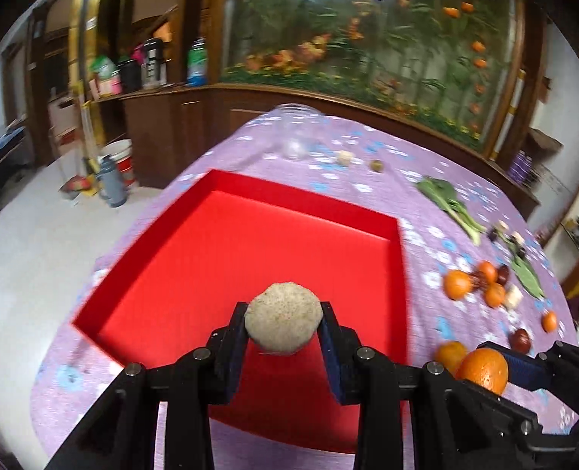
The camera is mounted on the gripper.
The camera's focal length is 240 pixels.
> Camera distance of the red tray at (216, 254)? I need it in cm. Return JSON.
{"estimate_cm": 21}
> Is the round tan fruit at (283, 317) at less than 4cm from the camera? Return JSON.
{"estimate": false}
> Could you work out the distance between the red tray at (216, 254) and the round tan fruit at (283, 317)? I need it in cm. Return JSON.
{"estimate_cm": 14}
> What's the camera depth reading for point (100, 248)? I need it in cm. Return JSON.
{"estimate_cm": 106}
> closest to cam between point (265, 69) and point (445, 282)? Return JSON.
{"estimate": "point (445, 282)"}
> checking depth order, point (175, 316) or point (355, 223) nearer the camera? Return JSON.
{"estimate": "point (175, 316)"}
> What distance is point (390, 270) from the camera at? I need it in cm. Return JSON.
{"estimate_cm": 22}
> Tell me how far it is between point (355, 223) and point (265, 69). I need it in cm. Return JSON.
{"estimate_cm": 126}
